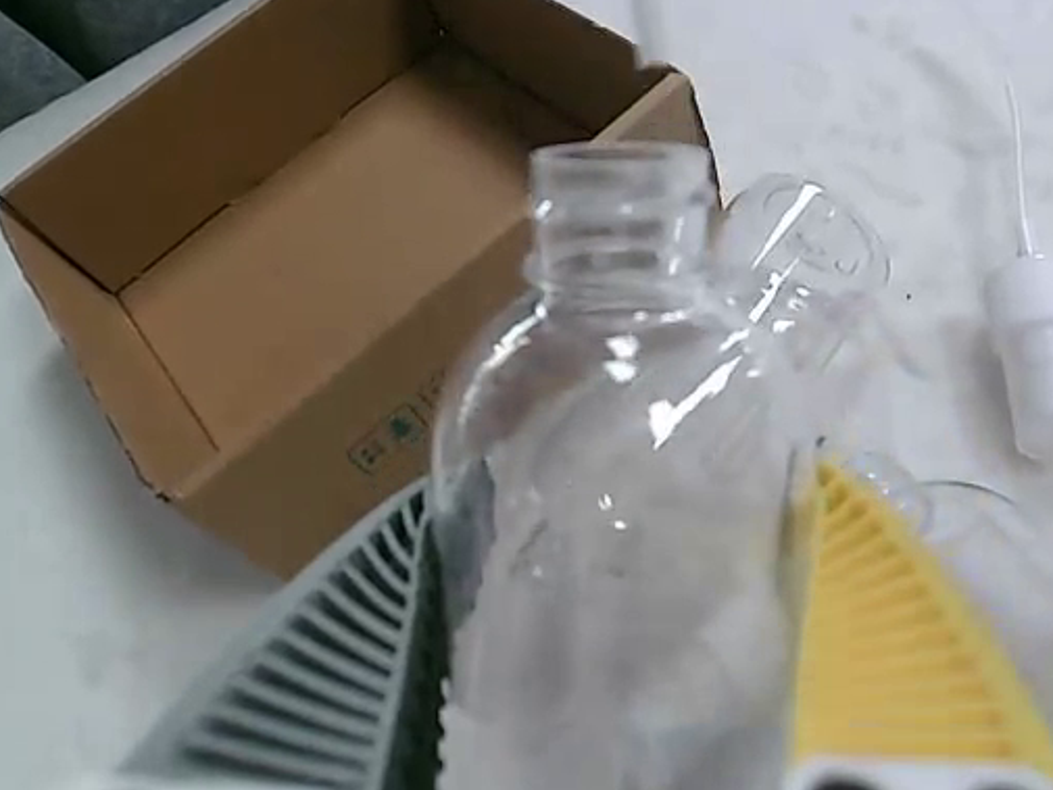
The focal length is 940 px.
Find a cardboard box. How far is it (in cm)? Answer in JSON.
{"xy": [263, 253], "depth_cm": 38.9}
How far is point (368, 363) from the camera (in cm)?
25.4
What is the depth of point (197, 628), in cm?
28.1
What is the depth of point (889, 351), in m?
0.249
